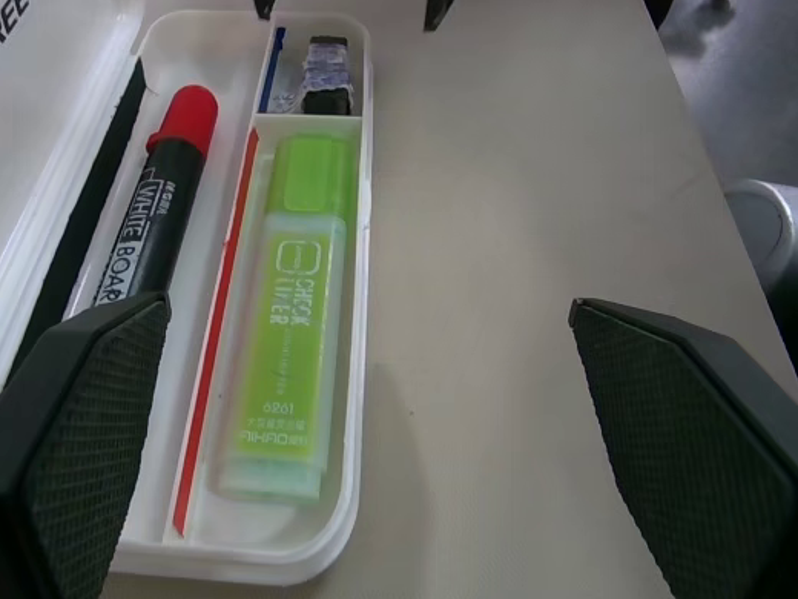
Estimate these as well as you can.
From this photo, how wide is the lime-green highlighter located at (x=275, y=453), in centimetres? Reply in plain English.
The lime-green highlighter located at (x=275, y=453) is approximately 2.3 centimetres in width.

